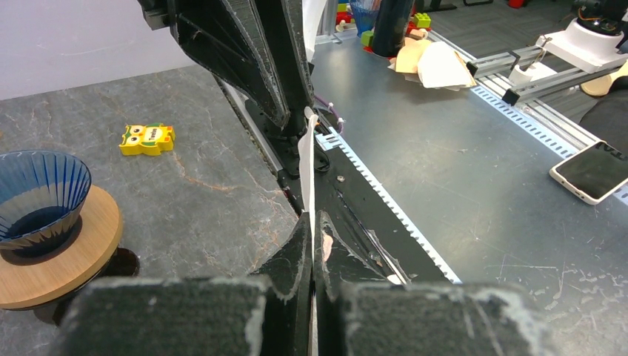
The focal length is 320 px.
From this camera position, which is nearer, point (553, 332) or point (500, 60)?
point (553, 332)

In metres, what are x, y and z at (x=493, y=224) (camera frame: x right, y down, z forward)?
(0.244, 0.063, 0.446)

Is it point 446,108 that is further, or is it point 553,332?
point 446,108

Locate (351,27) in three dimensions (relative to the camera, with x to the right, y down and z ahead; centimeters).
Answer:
(8.3, -38.6, 81.6)

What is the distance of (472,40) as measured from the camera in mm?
2685

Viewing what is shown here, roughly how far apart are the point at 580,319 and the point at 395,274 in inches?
8.51

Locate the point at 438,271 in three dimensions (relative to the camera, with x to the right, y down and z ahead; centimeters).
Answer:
(14.6, 11.3, 39.0)

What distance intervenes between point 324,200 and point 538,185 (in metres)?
0.345

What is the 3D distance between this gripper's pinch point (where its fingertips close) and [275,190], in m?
0.312

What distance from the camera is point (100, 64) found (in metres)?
0.594

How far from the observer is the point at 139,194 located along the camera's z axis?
1.407ft

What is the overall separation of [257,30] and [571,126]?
2.291ft

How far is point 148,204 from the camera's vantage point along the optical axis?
419 mm

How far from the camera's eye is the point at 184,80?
0.612m

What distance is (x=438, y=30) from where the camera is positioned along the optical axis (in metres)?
2.772

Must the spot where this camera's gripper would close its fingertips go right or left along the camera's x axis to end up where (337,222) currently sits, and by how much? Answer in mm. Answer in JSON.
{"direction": "right", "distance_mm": 26}

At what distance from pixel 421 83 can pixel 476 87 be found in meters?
0.125

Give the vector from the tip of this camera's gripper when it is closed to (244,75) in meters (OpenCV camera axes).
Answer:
(-0.041, -0.078, 0.033)

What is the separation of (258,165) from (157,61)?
0.344 m

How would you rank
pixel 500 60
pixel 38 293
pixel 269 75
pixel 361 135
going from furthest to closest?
1. pixel 500 60
2. pixel 361 135
3. pixel 38 293
4. pixel 269 75

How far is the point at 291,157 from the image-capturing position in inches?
19.22

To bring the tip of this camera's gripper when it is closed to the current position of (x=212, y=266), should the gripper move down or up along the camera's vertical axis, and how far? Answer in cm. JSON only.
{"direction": "down", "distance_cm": 8.3}

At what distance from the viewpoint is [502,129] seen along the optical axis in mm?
594

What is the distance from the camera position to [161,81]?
603 millimetres

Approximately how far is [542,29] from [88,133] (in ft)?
12.291

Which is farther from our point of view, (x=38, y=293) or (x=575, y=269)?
(x=575, y=269)

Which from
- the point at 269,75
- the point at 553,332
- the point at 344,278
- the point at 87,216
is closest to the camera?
the point at 344,278
